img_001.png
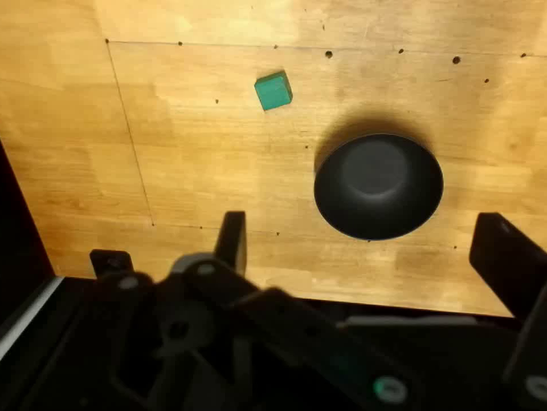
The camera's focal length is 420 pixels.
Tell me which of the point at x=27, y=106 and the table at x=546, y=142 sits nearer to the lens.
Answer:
the table at x=546, y=142
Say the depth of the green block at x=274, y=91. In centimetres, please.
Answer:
44.9 cm
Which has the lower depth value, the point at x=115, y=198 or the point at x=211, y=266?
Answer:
the point at x=211, y=266
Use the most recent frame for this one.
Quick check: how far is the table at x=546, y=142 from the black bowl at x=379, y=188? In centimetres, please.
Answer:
18.9 cm
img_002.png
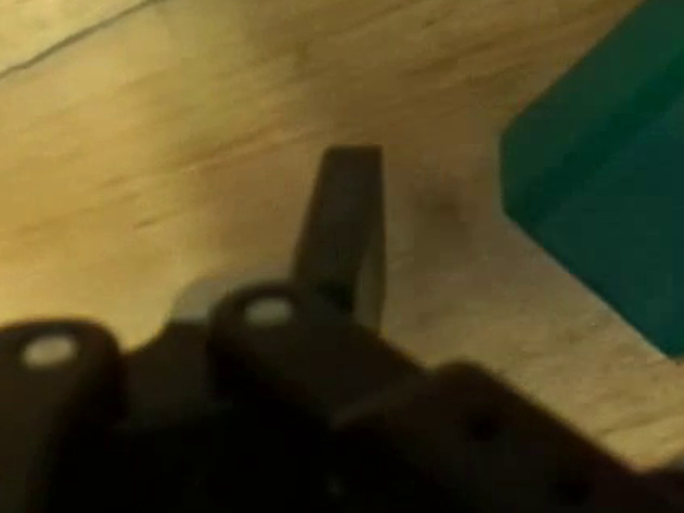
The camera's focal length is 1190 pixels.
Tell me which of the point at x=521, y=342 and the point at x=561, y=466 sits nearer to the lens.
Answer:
the point at x=561, y=466
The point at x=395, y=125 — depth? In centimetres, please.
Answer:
19.1 cm
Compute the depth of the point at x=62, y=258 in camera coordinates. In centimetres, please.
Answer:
21.1 cm
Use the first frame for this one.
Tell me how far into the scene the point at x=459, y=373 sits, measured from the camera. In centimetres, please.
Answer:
8.1 cm
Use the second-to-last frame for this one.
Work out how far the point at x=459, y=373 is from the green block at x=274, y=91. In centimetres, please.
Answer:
40.1 cm
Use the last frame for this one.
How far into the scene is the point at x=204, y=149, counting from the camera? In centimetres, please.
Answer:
19.8 cm
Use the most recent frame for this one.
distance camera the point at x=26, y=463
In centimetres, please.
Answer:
9.9 cm
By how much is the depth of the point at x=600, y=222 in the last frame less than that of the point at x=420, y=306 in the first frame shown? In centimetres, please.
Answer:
47.1 cm
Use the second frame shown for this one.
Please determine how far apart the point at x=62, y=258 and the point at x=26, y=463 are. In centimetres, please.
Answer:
11.5 cm
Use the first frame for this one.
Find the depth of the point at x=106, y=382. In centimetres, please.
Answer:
7.8 cm
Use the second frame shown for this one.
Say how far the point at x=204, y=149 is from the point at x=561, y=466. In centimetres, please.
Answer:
12.4 cm
